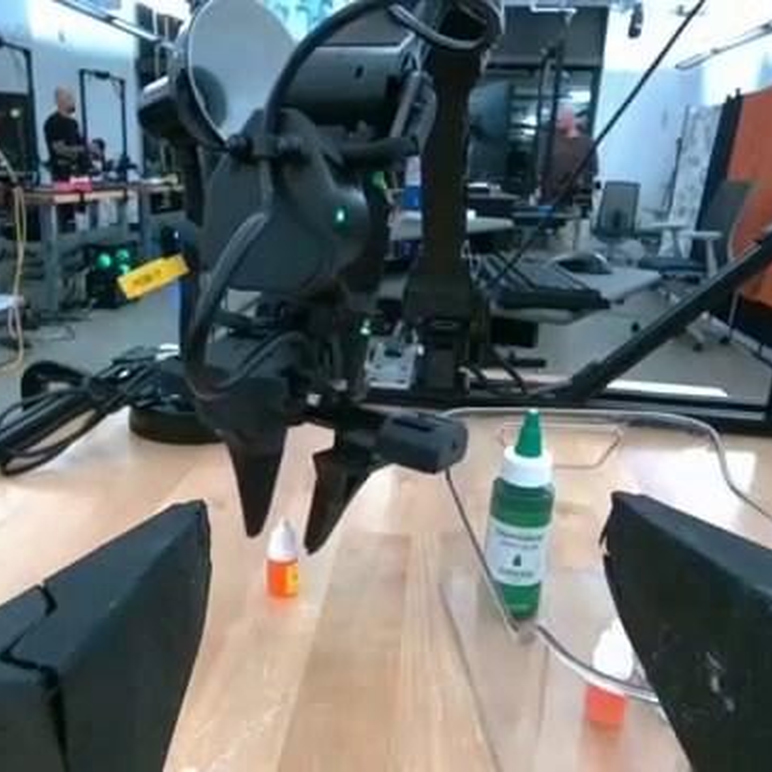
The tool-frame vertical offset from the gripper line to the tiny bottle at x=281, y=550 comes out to 18.1 centimeters down.
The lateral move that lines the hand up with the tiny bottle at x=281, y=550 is 4.6 centimeters to the left.
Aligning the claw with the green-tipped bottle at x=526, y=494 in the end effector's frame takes 9.3 centimeters to the right and 12.8 centimeters down.
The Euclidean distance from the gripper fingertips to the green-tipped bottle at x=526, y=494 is 29.2 centimeters.
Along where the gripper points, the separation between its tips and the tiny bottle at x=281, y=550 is 27.3 centimeters.
